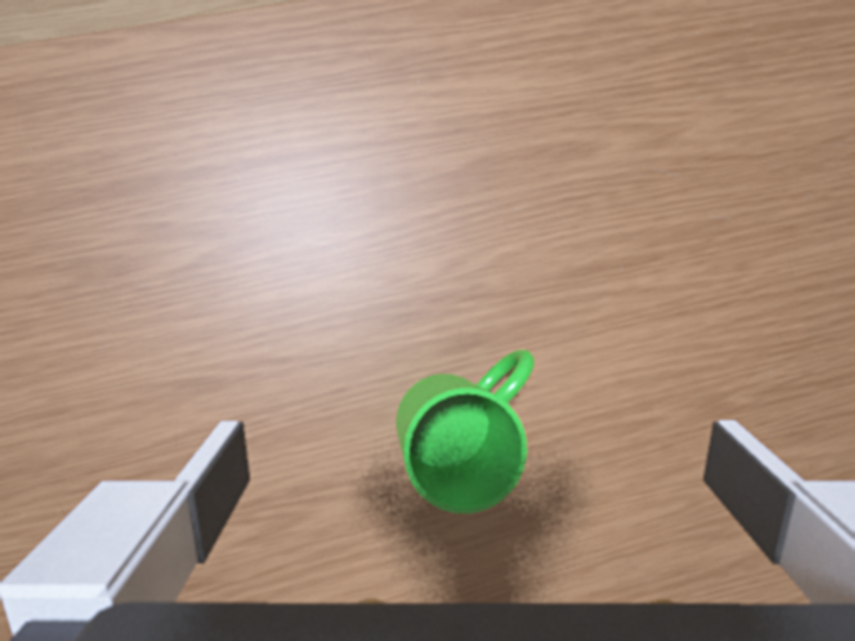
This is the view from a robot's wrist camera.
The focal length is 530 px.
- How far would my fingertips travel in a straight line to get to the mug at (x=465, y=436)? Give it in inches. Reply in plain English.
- Distance from the claw tips to the mug at (x=465, y=436) is estimated at 10.7 in.
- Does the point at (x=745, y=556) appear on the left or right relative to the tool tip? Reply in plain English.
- With respect to the fingers, the point at (x=745, y=556) is located on the right.
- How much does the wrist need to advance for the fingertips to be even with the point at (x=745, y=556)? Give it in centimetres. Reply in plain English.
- Along where the gripper points, the separation between its tips and the point at (x=745, y=556) is 23.3 cm.
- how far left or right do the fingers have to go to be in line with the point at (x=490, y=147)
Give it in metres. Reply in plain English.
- Compared with the fingertips, the point at (x=490, y=147) sits off to the side by 0.034 m to the right.
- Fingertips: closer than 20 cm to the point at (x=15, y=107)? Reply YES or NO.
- NO
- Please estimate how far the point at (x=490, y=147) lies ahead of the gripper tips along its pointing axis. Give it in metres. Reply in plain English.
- The fingertips would come level with the point at (x=490, y=147) after a forward move of 0.308 m.
